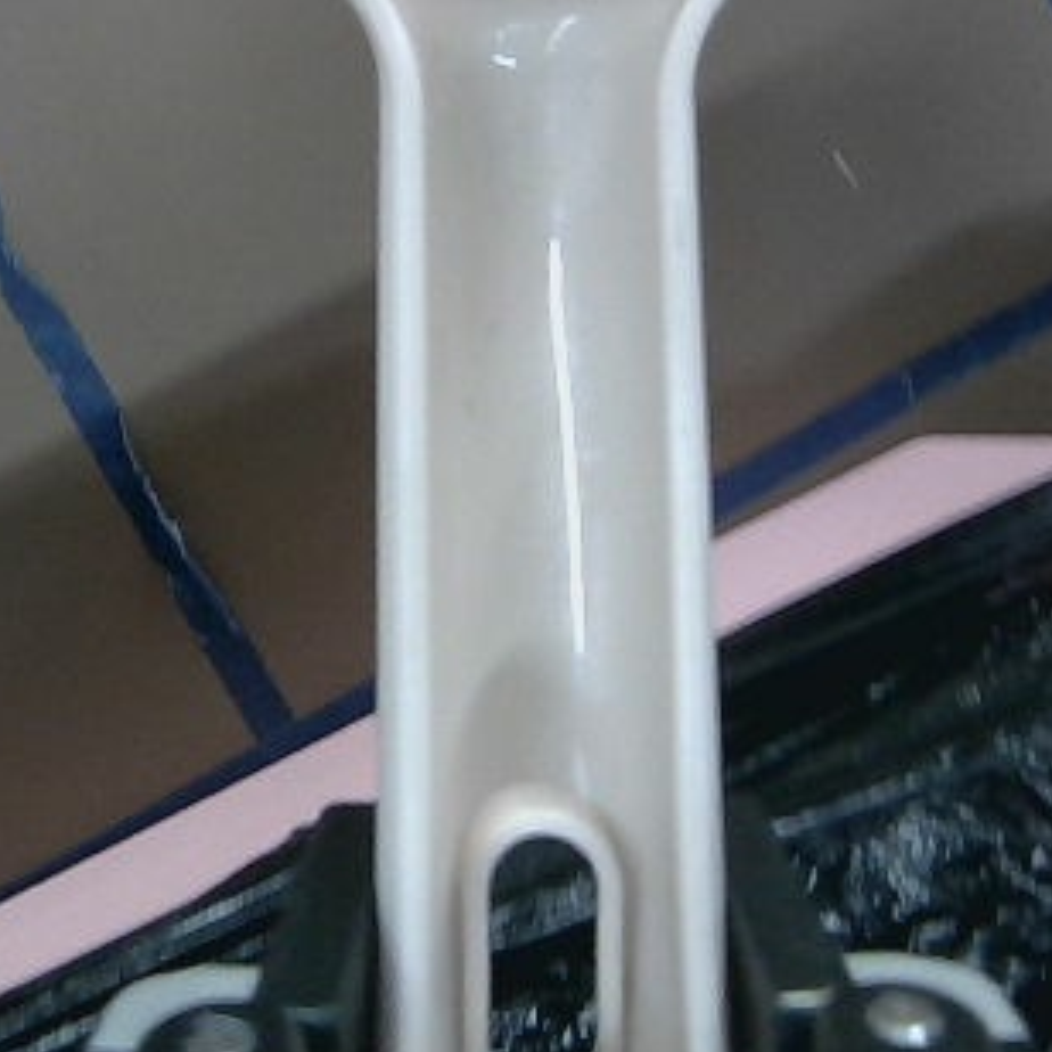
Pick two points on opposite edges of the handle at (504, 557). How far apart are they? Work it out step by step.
Physical size ≈ 2.9 cm
Opposite edges: (382, 559), (706, 554)
Size in the image = √((706 − 382)² + (559 − 554)²) = 324 px
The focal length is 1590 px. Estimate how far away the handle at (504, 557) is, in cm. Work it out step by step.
Depth = focal length × physical size ÷ size in the image = 1590 × 2.9 ÷ 324 = 14.2 cm
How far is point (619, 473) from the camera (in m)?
0.146
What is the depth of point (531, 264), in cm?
15.2
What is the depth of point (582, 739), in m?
0.142
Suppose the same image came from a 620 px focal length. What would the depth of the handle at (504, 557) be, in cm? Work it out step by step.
Depth = focal length × physical size ÷ size in the image = 620 × 2.9 ÷ 324 = 5.5 cm
